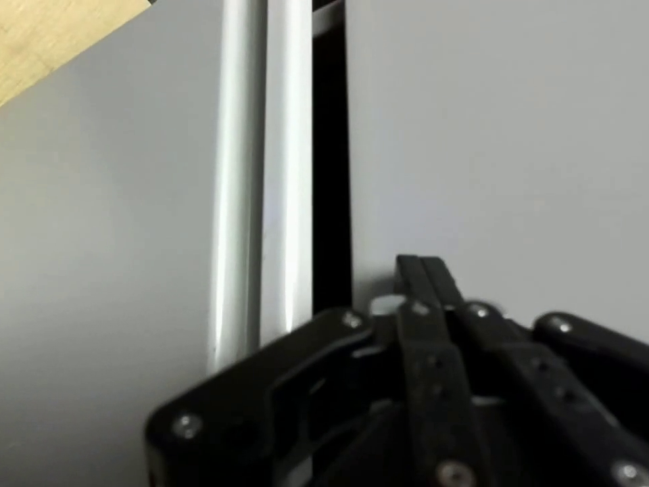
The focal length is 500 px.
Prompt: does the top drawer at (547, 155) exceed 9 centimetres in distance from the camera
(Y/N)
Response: Y.

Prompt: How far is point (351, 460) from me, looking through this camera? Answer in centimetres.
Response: 8.4 centimetres.

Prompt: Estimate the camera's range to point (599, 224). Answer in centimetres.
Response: 15.6 centimetres.

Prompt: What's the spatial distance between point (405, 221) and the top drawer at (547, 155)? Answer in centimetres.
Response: 5.4 centimetres.

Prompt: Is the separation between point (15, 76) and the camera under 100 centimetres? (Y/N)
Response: Y.

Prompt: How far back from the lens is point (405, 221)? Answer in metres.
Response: 0.190 metres.

